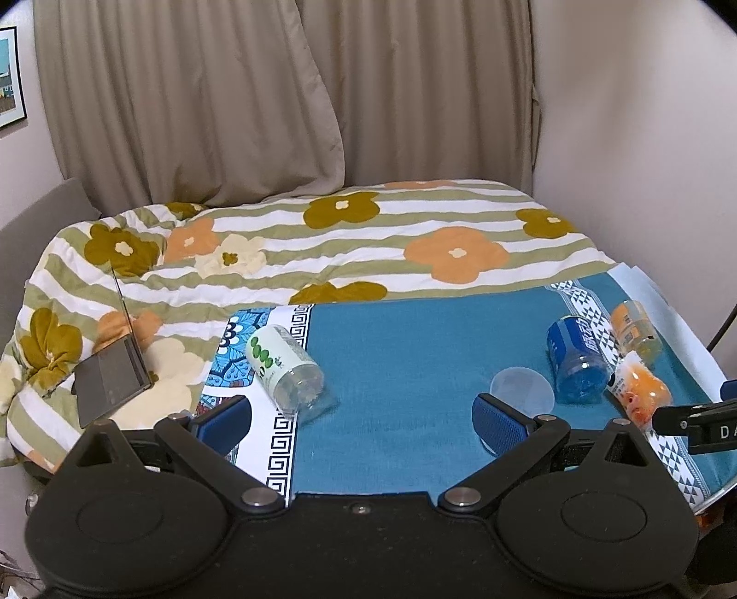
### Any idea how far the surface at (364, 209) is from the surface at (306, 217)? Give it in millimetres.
201mm

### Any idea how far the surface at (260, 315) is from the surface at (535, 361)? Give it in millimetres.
393mm

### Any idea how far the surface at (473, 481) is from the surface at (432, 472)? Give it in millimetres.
269mm

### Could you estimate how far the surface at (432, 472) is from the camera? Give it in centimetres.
30.5cm

